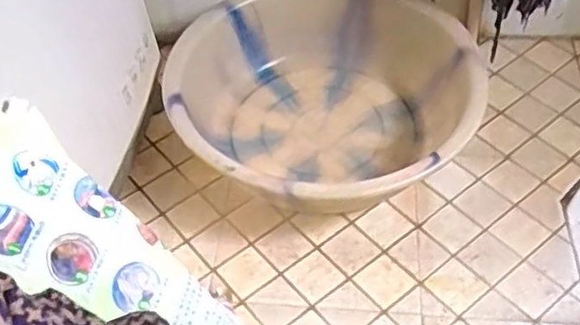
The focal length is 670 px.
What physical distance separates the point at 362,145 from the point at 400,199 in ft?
0.463

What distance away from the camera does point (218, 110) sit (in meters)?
1.227

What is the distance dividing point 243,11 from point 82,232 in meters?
0.638

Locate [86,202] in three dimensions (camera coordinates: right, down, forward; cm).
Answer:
(-22.3, 4.4, 72.3)

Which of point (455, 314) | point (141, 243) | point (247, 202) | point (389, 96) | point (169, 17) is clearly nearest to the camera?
point (141, 243)

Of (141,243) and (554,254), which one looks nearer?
(141,243)

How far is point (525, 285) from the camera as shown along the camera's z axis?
96.4 centimetres

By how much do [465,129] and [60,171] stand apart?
0.585m

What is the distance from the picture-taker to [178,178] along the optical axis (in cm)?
112.4

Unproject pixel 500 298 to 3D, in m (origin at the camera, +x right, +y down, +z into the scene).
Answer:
(0.296, 0.191, 0.950)

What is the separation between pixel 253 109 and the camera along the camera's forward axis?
4.032 ft

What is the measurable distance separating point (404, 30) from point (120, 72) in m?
0.564

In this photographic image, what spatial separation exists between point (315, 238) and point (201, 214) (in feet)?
0.617

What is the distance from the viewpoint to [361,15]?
1273 mm

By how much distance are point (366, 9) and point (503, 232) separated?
0.490 metres

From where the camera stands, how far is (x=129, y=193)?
1102 millimetres

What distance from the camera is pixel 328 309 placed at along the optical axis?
94.9cm

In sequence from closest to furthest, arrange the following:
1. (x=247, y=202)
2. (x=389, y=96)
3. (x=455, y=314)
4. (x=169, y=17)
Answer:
(x=455, y=314)
(x=247, y=202)
(x=389, y=96)
(x=169, y=17)

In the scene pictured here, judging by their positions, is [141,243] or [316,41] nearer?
[141,243]

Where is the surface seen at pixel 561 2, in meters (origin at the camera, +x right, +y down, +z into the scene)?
(0.504, -0.297, 1.256)

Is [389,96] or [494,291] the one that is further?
[389,96]

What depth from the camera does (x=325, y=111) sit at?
4.005 ft

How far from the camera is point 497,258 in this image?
99.6 cm
